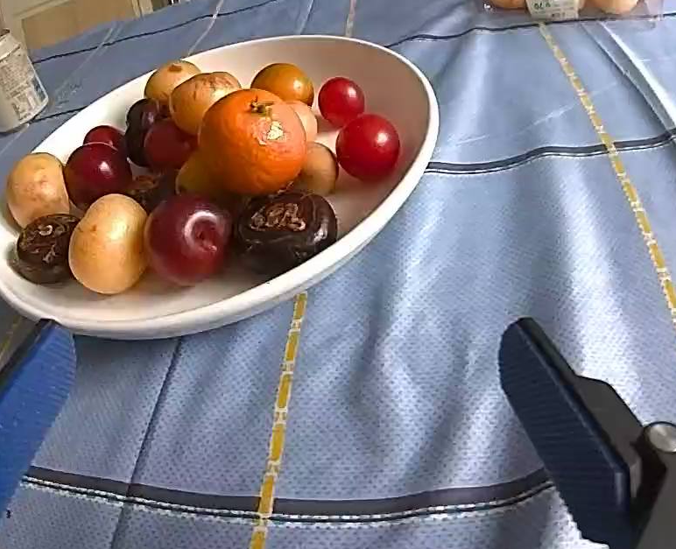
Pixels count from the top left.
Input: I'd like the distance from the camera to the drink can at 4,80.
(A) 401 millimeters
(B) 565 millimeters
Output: (A) 401 millimeters
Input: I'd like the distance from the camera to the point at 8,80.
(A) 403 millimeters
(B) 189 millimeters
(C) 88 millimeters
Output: (A) 403 millimeters
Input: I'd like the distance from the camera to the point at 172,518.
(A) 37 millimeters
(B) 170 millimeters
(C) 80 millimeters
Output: (B) 170 millimeters
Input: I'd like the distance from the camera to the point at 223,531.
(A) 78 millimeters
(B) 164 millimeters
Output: (B) 164 millimeters
